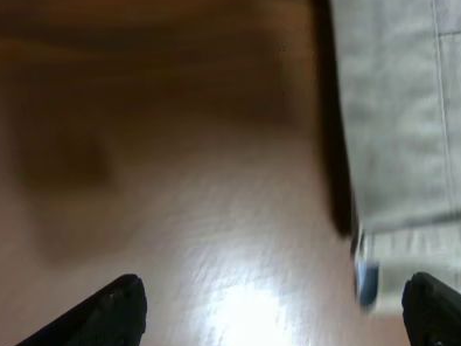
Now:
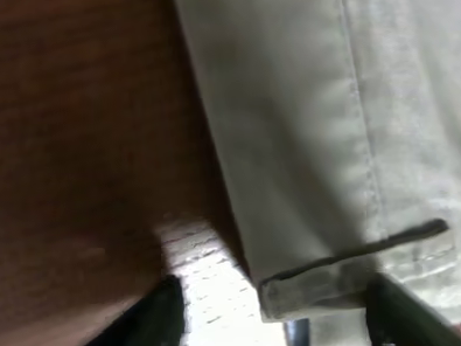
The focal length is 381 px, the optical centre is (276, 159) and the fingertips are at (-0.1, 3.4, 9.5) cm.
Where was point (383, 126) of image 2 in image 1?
[459, 130]
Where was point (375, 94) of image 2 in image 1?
[455, 107]
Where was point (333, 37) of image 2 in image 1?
[430, 67]
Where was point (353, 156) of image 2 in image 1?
[435, 149]
